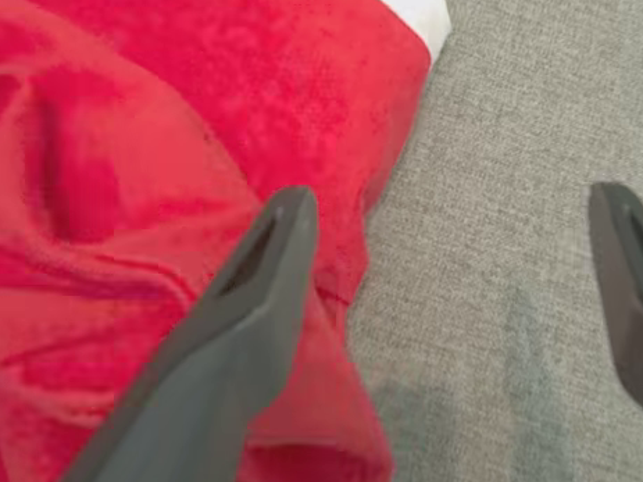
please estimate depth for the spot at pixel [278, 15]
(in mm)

149 mm

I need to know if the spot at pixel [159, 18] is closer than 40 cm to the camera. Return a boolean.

true

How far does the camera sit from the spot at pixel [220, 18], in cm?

15.1 cm

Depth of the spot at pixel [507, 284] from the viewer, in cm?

17.8 cm

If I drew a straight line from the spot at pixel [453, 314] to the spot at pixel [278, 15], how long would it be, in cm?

8.6 cm

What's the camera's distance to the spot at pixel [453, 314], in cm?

17.7 cm

